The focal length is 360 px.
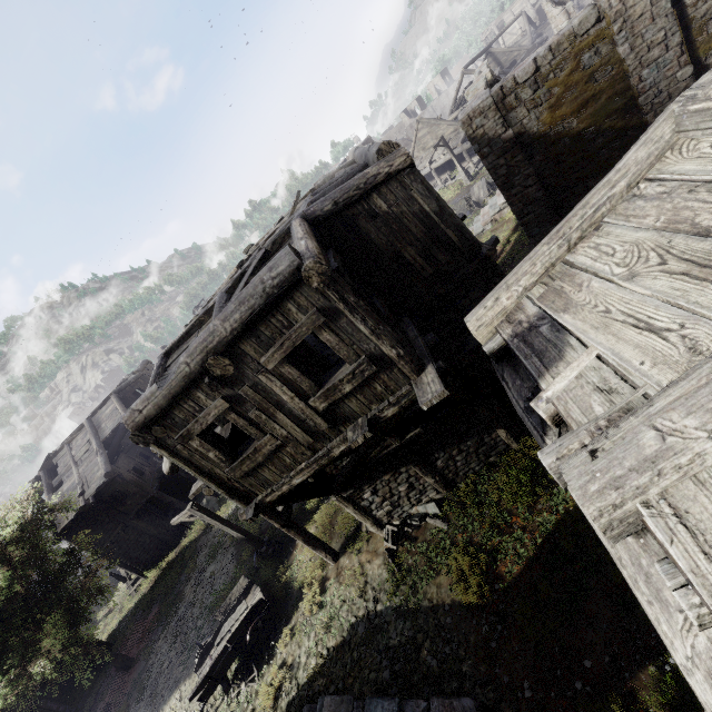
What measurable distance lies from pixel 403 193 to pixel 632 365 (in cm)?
602

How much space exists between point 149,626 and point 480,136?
28809 millimetres

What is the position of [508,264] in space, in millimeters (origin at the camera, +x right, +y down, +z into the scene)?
(8352, -5011, 19438)

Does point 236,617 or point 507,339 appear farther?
point 236,617

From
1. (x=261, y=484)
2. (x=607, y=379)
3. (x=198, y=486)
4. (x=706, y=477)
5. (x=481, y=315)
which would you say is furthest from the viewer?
(x=198, y=486)

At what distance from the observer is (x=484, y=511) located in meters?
9.20

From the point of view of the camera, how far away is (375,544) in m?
11.4

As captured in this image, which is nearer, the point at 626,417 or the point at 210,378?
the point at 626,417

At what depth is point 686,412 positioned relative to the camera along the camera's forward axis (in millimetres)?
1553

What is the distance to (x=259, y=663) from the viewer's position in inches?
453

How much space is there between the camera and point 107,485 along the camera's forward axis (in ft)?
75.5

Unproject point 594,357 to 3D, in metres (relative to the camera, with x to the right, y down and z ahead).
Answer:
(1.58, 0.01, 2.36)

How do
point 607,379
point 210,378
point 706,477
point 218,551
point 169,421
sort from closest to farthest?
1. point 706,477
2. point 607,379
3. point 210,378
4. point 169,421
5. point 218,551

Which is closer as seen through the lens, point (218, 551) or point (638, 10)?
point (638, 10)

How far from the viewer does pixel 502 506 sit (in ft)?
29.5

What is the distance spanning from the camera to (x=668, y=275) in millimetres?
2168

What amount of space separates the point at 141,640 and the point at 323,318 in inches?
933

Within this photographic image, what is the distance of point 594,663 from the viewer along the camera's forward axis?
568 centimetres

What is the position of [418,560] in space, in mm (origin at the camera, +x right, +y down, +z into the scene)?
(1704, 5533, 9648)

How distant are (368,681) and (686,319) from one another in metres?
10.3

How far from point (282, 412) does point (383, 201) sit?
4.57 m

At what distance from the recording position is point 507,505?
8758 mm

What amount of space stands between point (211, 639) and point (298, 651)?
3.98m
